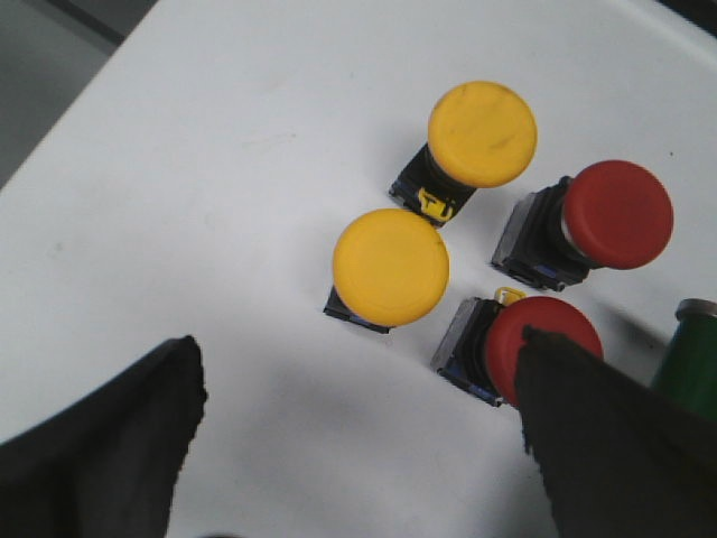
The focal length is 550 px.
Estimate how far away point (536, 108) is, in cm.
27.6
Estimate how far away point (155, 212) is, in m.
0.245
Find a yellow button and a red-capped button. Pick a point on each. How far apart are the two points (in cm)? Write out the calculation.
Yellow button: pixel (389, 254), depth ≈ 17.7 cm
Red-capped button: pixel (616, 207), depth ≈ 18.9 cm
Difference across the image ≈ 8.0 cm
Depth difference = 18.9 − 17.7 = 1.2 cm
Straight-line distance = √(difference across the image² + depth difference²) = √(8.0² + 1.2²) = 8.1 cm
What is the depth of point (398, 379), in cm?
24.5
